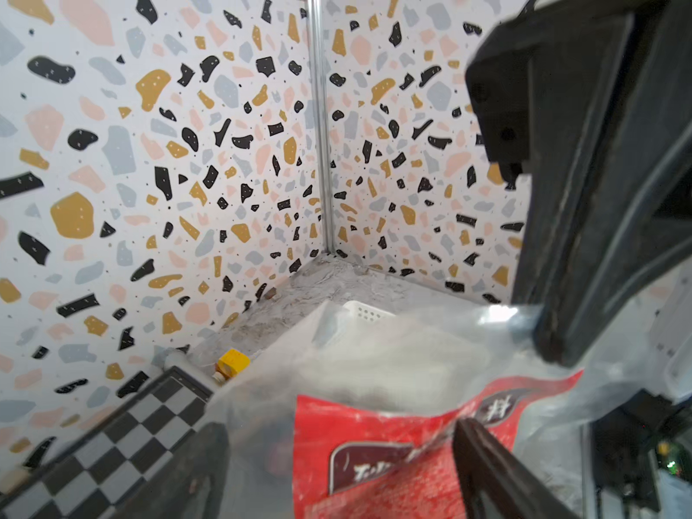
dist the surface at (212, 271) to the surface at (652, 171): 72.5 cm
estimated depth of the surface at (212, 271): 67.9 cm
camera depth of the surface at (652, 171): 6.5 cm
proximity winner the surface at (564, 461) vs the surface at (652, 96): the surface at (652, 96)
